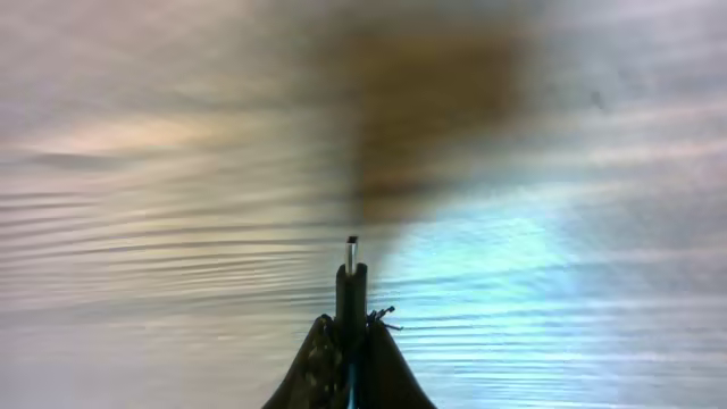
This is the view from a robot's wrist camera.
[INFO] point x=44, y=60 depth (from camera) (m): 0.121
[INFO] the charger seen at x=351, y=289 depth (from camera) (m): 0.089
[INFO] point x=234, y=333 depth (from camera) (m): 0.156
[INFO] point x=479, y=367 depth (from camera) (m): 0.134
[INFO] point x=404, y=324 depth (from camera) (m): 0.133
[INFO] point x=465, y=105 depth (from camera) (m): 0.097
